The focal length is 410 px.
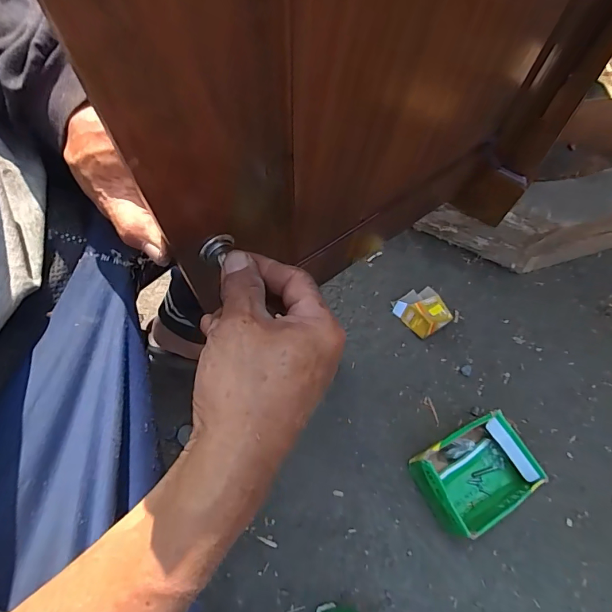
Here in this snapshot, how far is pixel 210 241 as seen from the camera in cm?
25.1

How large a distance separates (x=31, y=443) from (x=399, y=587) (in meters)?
0.450

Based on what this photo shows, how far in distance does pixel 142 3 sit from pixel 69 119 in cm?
16.4

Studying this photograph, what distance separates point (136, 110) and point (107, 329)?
0.571 feet

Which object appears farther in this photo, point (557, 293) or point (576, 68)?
point (557, 293)

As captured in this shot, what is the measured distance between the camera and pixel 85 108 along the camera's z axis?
258 mm

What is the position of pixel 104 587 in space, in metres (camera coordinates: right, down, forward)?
(-0.085, 0.119, 0.173)

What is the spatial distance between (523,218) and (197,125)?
0.568m

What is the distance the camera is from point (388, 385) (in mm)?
607

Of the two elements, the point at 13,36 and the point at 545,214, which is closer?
the point at 13,36

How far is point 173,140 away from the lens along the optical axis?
17.2cm

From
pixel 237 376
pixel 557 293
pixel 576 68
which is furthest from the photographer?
pixel 557 293

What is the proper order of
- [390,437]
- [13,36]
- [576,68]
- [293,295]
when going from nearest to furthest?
[293,295], [13,36], [576,68], [390,437]

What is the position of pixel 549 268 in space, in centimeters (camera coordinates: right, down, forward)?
(41.9, -6.5, 70.8)

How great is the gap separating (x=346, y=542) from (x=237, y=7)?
1.821ft

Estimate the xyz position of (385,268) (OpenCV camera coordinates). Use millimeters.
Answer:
(135, -64, 699)

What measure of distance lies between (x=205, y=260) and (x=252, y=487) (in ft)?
0.460

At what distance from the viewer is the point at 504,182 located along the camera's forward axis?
1.722 feet

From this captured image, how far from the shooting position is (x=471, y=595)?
1.635 ft

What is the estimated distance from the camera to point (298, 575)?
50.4 centimetres

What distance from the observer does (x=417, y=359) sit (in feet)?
2.062

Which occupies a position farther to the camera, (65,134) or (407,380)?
(407,380)

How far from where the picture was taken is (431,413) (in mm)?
591
